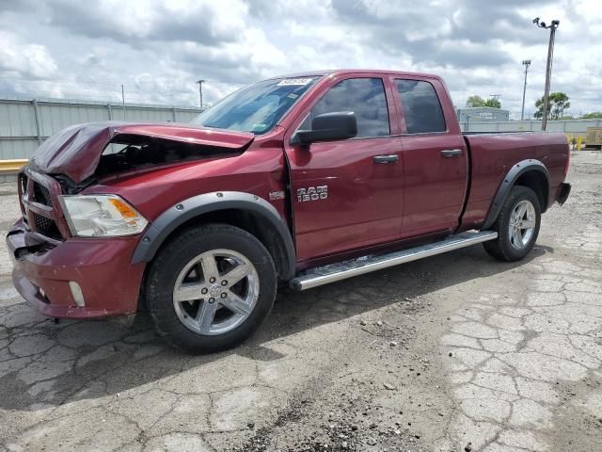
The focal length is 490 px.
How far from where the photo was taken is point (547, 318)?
12.6ft

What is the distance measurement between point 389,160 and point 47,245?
253 cm

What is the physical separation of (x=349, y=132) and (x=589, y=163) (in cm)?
1957

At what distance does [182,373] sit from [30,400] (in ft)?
2.75

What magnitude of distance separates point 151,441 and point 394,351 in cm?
166

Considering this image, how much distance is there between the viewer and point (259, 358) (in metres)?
3.20

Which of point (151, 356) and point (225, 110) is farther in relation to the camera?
point (225, 110)

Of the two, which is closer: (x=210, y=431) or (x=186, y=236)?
(x=210, y=431)

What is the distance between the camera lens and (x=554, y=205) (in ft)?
29.3

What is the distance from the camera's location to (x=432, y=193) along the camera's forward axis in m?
4.30

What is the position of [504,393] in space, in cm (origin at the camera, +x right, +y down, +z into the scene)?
(117, 96, 278)

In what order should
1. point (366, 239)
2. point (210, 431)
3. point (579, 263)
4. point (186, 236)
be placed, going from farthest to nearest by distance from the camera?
1. point (579, 263)
2. point (366, 239)
3. point (186, 236)
4. point (210, 431)

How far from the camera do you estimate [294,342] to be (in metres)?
3.45

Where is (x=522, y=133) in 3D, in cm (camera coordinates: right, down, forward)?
(241, -101, 530)

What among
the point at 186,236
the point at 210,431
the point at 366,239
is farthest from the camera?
the point at 366,239

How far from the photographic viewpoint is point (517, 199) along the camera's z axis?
5.14m

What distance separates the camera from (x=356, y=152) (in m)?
3.72

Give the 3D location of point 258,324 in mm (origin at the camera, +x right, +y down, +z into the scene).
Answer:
(-296, 680, 3363)

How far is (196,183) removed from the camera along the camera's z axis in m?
3.01

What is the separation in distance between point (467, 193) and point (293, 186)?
210cm

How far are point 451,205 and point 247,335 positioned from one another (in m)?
2.34

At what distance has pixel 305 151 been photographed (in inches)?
136
